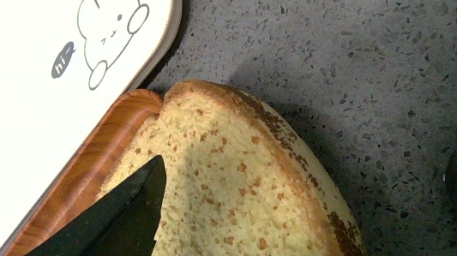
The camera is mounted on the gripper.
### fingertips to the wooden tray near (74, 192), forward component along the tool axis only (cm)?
6.5 cm

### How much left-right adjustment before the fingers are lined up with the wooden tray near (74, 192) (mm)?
124 mm to the left

